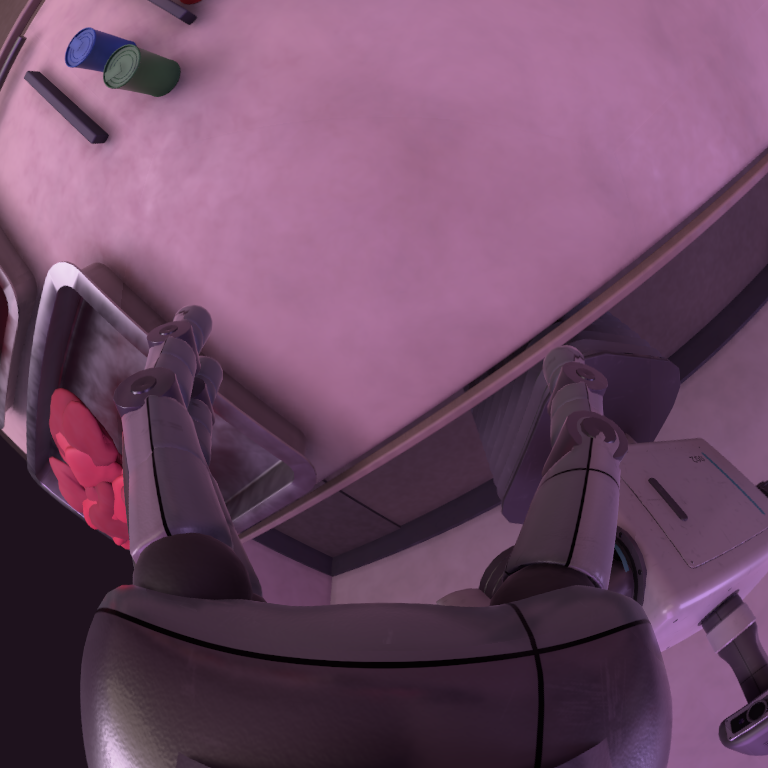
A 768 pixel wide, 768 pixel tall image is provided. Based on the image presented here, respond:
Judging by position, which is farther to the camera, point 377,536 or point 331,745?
point 377,536

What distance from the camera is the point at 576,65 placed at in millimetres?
236

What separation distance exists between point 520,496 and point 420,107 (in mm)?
661

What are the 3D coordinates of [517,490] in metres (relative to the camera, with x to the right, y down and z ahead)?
(0.258, 0.205, 0.601)

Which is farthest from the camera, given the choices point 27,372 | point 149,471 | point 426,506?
point 426,506

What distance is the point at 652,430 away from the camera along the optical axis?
530 millimetres

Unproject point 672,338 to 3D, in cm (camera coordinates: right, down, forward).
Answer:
(157.5, -24.8, 137.9)

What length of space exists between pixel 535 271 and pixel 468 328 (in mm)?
121

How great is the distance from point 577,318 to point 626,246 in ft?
0.44

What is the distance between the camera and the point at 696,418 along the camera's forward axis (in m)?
1.17

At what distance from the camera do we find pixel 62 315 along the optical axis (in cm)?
35.7

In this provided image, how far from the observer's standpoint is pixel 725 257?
1084 millimetres

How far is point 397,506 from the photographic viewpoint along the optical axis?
205.8cm

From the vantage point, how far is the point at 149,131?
0.27m

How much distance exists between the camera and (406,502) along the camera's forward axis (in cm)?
203.5

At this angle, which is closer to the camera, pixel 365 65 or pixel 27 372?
pixel 365 65

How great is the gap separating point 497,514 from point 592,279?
1660 millimetres

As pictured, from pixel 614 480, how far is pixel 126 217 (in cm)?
55.3

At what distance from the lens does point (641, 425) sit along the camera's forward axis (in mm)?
521

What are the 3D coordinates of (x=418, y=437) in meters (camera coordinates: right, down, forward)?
(0.054, 0.084, 0.526)

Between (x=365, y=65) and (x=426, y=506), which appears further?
(x=426, y=506)

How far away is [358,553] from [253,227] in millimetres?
2390

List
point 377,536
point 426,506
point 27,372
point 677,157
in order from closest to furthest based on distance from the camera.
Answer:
point 677,157, point 27,372, point 426,506, point 377,536
